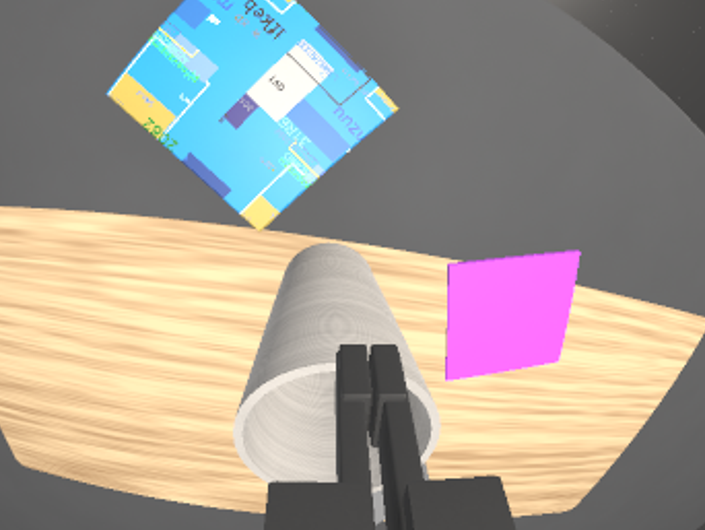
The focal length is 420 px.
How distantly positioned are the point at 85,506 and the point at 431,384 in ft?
1.134

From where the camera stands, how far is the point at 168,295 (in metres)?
0.211

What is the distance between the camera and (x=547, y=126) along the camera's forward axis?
18.7 centimetres

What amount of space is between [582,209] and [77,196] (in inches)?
10.42

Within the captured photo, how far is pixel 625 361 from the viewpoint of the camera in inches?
10.29

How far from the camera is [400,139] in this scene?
18.7 cm

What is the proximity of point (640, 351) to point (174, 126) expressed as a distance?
321 mm

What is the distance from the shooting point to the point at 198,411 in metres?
0.249

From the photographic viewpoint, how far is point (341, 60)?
13.7cm

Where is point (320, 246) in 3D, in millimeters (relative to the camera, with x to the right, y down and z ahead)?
(-15, -9, 201)

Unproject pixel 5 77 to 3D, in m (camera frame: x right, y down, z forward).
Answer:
(-0.171, -0.102, 0.148)

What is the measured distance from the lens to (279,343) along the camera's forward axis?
0.418 ft

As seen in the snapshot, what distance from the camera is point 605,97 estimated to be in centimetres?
18.1

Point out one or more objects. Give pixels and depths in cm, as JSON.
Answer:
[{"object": "cup", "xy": [310, 345], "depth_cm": 11.8}, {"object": "box", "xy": [250, 91], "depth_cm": 13.9}, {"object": "tile", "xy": [508, 312], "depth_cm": 23.0}]

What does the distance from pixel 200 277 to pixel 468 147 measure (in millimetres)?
147
